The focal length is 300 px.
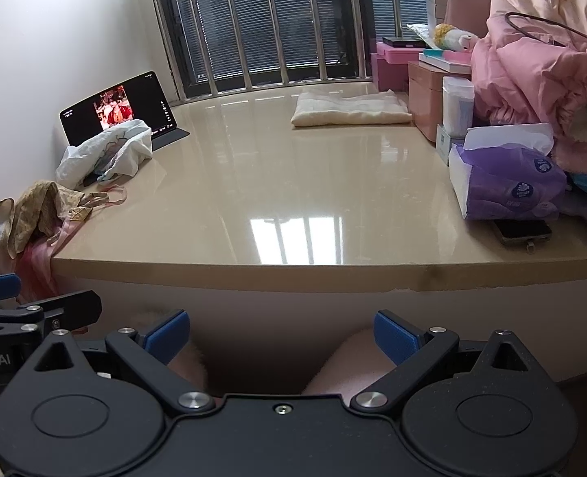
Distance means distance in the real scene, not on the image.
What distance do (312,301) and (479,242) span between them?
0.205 m

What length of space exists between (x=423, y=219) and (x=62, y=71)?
90.8cm

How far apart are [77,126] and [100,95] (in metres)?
0.102

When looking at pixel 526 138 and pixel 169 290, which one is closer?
pixel 526 138

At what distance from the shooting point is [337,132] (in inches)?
21.53

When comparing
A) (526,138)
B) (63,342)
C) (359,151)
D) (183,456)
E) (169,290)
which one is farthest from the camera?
(359,151)

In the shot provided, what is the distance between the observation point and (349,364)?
0.353 metres

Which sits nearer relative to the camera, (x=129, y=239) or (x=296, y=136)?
(x=129, y=239)

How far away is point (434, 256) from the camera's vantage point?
0.283m

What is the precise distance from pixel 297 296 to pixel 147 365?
0.290m

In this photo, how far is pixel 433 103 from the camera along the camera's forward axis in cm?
42.2

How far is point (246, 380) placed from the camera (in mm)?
473

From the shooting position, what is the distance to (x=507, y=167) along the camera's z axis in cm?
25.2

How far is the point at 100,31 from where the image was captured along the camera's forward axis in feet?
2.102

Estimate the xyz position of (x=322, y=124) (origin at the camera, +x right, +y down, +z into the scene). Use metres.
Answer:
(0.059, -0.230, 0.583)

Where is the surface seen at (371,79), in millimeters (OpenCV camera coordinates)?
(258, -517, 869)

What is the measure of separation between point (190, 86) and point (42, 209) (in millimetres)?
813

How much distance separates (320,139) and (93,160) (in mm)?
492

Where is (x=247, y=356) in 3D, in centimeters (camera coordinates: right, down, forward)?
(-7.1, 18.5, 44.5)

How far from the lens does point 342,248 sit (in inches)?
12.24

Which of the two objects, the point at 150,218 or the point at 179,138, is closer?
the point at 150,218

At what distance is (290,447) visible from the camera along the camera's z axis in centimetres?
4.3

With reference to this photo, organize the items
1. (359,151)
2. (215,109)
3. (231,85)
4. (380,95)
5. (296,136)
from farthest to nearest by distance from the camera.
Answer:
1. (231,85)
2. (215,109)
3. (380,95)
4. (296,136)
5. (359,151)
